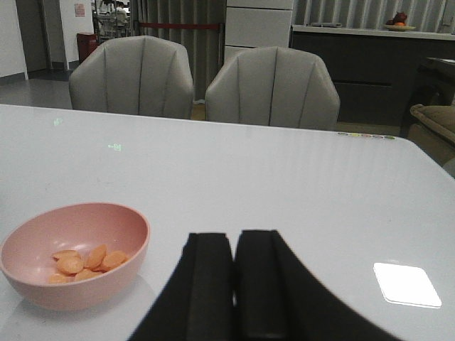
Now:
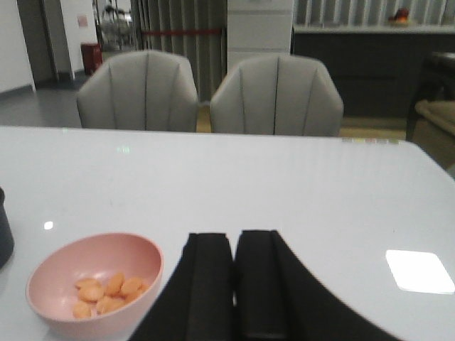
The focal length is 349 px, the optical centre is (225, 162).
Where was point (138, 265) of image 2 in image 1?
[122, 238]
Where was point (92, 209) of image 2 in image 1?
[77, 184]
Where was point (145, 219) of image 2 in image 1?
[132, 196]
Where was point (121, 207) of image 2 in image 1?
[108, 184]
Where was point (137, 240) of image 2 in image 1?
[122, 212]
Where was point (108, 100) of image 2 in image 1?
[101, 85]
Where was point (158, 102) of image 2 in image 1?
[153, 90]
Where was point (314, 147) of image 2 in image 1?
[310, 137]
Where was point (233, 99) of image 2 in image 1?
[229, 90]
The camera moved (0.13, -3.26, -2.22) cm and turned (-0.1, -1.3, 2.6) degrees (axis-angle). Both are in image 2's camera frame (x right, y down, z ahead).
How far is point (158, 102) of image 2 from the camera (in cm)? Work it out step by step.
In image 1: (153, 90)
Lens distortion: small
Corrected for the turn = (153, 90) rotated by (0.1, 1.3, -2.6) degrees = (158, 93)
Shift in y = 93 - 102 = -9 px, too small to triangulate
Estimated depth ≈ 140.1 cm
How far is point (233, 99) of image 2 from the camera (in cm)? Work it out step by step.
In image 1: (229, 90)
Lens distortion: small
Corrected for the turn = (229, 90) rotated by (0.1, 1.3, -2.6) degrees = (234, 89)
Shift in y = 89 - 99 = -10 px
Pixels from centre = 89 - 162 = -73 px
Depth = (focal length · move down - pixels from centre · move ahead) / shift = (349 · (-3.26) - (-73) · (-2.22)) / (-10) = (-1137.74 - 162.06) / (-10) = -1299.8 / (-10) = 130.0 cm
